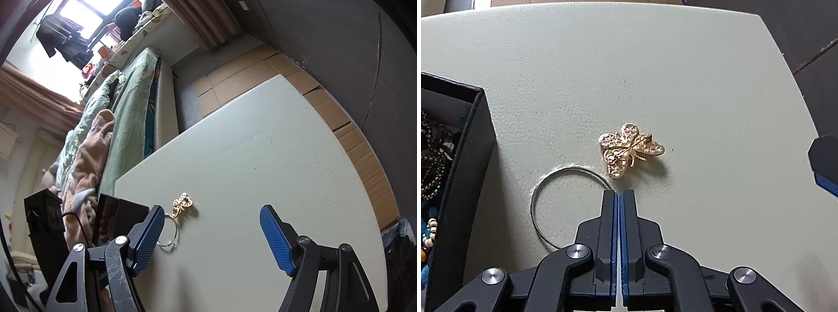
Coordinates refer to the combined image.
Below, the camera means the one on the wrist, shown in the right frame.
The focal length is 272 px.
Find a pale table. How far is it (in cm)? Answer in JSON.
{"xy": [658, 69], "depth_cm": 20.4}
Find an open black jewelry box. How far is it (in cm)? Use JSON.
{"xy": [469, 174], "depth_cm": 10.6}
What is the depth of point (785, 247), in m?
0.179
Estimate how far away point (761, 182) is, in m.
0.194
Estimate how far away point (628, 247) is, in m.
0.080
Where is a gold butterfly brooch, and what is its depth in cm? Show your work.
Location: (630, 150)
Edges: (604, 160), (649, 135)
Span in pixels = sqrt((649 - 604)**2 + (160 - 135)**2) = 51 px
Real span ~ 3.3 cm
Depth = focal length * real span / span in pixels = 272 * 3.3 / 51 = 17.6 cm
